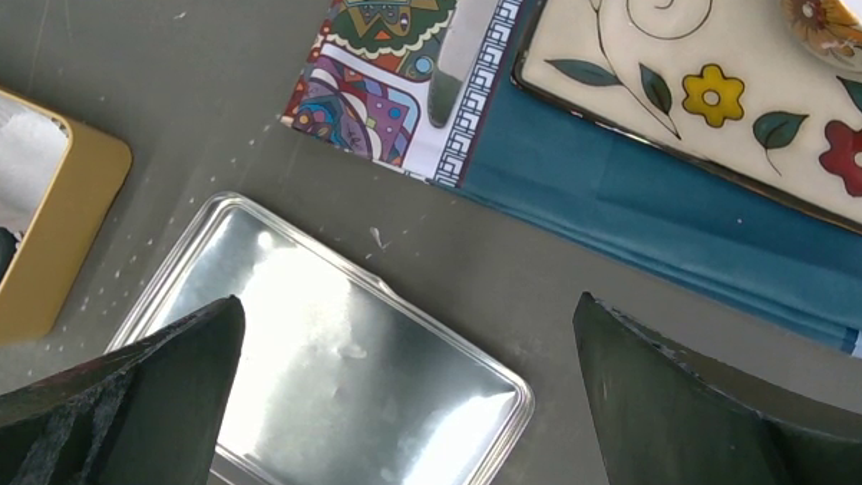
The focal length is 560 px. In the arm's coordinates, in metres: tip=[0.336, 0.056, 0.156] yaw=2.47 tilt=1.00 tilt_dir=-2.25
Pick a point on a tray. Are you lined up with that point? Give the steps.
Tray: pixel (370, 425)
Where the gripper would land if lowered straight down: (409, 310)
Error right in the image ≈ -0.019 m
Error up in the image ≈ -0.058 m
Image right, in the arm's axes = (cos(yaw), sin(yaw)) = (cos(2.47), sin(2.47)) = (-0.783, 0.622)
Image up, in the arm's axes = (-sin(yaw), cos(yaw)) = (-0.622, -0.783)
Move = error right × image right + error up × image up = -0.019 × (-0.783, 0.622) + (-0.058) × (-0.622, -0.783) = (0.051, 0.034) m
New position = tip + move = (0.336, 0.056) + (0.051, 0.034) = (0.387, 0.090) m
Distance to move = √(0.051² + 0.034²) = 0.061 m
Lined up (within 0.02 m)? 0.061 ≥ 0.02, so no
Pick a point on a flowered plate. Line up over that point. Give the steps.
Flowered plate: pixel (660, 38)
Where the gripper would land if lowered straight down: (409, 310)
Error right in the image ≈ 0.130 m
Error up in the image ≈ 0.139 m
Image right, in the arm's axes = (cos(yaw), sin(yaw)) = (cos(2.47), sin(2.47)) = (-0.783, 0.622)
Image up, in the arm's axes = (-sin(yaw), cos(yaw)) = (-0.622, -0.783)
Move = error right × image right + error up × image up = 0.130 × (-0.783, 0.622) + 0.139 × (-0.622, -0.783) = (-0.188, -0.028) m
New position = tip + move = (0.336, 0.056) + (-0.188, -0.028) = (0.148, 0.028) m
Distance to move = √((-0.188)² + (-0.028)²) = 0.190 m
Lined up before moving (within 0.02 m)? 0.190 ≥ 0.02, so no
